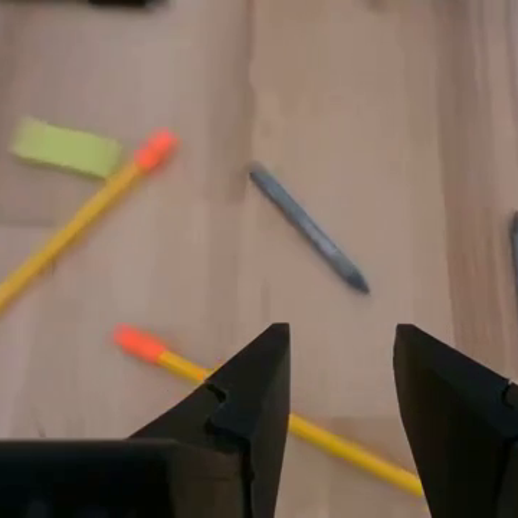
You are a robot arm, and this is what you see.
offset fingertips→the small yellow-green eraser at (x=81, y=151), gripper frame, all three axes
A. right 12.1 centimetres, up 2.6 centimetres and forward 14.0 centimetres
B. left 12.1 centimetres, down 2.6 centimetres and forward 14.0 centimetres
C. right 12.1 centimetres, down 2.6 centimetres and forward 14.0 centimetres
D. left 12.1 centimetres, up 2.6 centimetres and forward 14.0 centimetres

D

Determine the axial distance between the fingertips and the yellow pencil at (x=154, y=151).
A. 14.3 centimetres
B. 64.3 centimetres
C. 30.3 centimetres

A

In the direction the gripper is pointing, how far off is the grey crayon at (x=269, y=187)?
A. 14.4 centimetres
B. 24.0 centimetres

A

